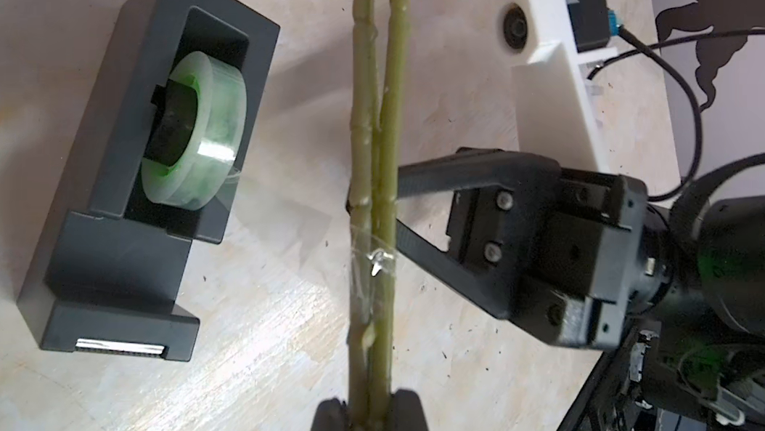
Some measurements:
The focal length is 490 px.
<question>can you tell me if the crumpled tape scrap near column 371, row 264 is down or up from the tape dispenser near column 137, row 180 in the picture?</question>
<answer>Down.</answer>
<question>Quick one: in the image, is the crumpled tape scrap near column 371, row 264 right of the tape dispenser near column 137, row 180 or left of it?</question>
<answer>Right.</answer>
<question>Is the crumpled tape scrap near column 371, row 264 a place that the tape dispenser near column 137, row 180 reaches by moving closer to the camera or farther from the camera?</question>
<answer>Closer.</answer>
